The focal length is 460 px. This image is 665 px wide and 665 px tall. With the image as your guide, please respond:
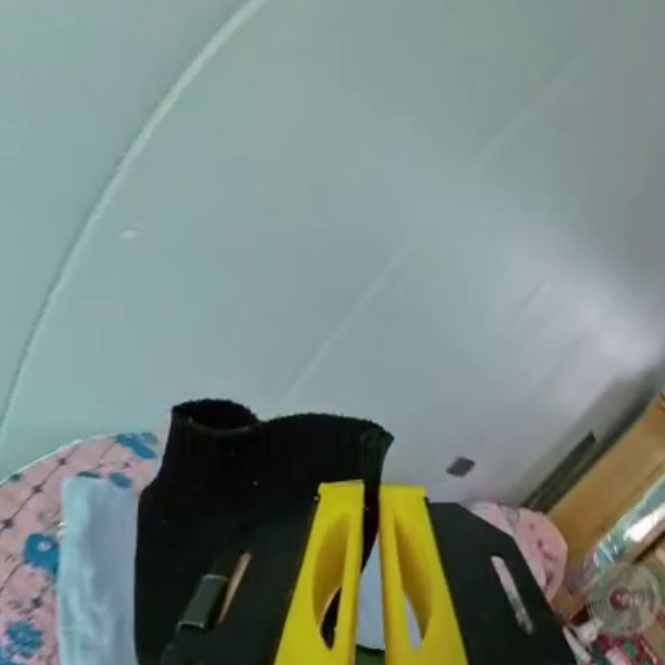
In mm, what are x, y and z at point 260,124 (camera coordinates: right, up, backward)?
(-121, 363, -781)

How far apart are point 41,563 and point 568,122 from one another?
1.46 m

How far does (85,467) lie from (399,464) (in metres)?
1.16

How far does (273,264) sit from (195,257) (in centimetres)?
16.2

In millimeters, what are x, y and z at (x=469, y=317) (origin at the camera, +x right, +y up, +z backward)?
(402, 57, -1368)

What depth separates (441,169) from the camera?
101.8 centimetres

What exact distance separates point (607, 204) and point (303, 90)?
1.12 meters

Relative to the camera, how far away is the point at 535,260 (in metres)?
1.38

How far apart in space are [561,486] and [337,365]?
8.667 ft

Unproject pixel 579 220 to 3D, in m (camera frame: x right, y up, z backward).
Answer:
(0.762, 0.404, -1.376)

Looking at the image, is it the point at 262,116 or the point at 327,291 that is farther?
the point at 327,291

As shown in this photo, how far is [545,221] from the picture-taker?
1.30 meters

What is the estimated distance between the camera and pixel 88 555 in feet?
1.78

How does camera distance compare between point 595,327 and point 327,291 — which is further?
point 595,327

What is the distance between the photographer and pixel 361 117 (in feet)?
2.83

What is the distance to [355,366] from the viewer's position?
48.45 inches

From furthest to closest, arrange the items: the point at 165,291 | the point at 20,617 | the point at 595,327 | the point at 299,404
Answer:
1. the point at 595,327
2. the point at 299,404
3. the point at 165,291
4. the point at 20,617

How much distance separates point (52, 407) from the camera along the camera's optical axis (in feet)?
2.73

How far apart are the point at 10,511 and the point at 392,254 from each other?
91.3 centimetres

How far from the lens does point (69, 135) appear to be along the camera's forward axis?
2.077ft

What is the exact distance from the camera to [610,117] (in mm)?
1165

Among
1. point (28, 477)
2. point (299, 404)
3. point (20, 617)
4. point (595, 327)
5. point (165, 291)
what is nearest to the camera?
point (20, 617)

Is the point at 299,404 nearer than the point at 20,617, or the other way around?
the point at 20,617
